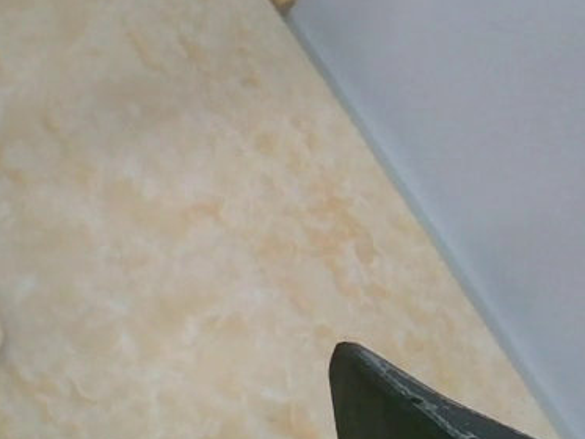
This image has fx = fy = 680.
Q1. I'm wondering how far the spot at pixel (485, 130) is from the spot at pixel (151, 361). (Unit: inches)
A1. 14.9 in.

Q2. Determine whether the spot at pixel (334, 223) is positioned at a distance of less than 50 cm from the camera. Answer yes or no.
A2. No.

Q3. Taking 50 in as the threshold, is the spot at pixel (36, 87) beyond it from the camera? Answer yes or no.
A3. No.

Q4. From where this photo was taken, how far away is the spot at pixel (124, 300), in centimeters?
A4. 52.6 cm.

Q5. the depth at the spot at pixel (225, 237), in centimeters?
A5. 60.1 cm.

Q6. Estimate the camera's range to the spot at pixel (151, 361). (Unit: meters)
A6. 0.515 m.

